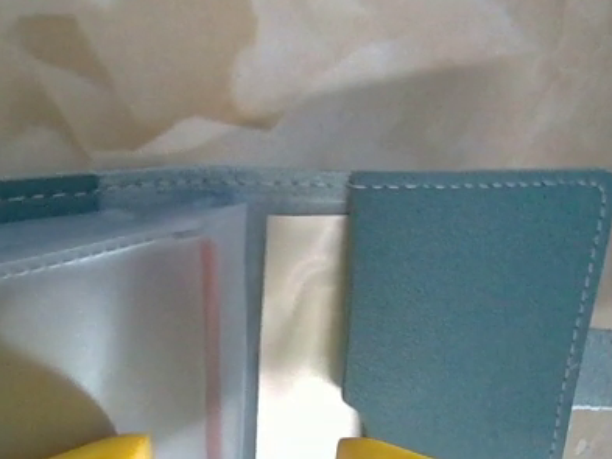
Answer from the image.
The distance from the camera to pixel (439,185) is 12 cm.
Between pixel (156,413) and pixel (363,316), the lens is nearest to pixel (156,413).
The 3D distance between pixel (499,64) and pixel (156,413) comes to 11 cm.
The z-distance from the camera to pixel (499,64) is 15 cm.
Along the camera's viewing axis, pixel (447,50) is 14 cm out.
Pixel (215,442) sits 11 cm from the camera.
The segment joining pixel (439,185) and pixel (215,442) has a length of 6 cm.
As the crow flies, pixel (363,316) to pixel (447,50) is 6 cm.
